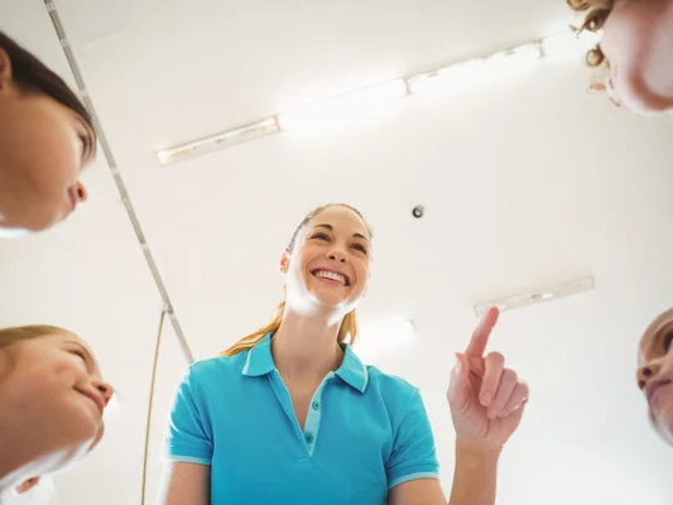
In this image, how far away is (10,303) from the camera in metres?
2.09

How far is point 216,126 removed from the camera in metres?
1.88

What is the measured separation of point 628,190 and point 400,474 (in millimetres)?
1763

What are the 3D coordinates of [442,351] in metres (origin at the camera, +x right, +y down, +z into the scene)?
(0.50, 0.47, 2.52)

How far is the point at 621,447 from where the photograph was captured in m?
2.66

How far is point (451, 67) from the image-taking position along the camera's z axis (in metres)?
1.82

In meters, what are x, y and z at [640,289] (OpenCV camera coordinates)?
(1.35, 0.17, 2.38)

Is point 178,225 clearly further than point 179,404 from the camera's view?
Yes

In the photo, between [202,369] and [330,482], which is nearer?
[330,482]

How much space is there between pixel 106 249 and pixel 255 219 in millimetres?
584

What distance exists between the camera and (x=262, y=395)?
963 millimetres

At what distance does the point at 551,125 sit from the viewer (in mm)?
2013

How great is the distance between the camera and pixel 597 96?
194cm

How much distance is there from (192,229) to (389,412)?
1308mm

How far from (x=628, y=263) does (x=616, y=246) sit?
10 cm

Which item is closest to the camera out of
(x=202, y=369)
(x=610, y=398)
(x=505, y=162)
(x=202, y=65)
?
(x=202, y=369)

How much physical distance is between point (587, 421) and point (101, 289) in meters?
2.37

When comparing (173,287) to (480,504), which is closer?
(480,504)

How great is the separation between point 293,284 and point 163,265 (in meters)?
1.22

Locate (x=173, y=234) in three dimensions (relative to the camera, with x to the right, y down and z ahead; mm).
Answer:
(-635, -71, 2082)

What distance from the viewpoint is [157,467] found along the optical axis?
9.01 ft

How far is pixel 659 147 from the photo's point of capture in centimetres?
210

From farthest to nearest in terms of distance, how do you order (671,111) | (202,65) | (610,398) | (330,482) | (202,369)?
(610,398) > (202,65) > (202,369) > (330,482) > (671,111)
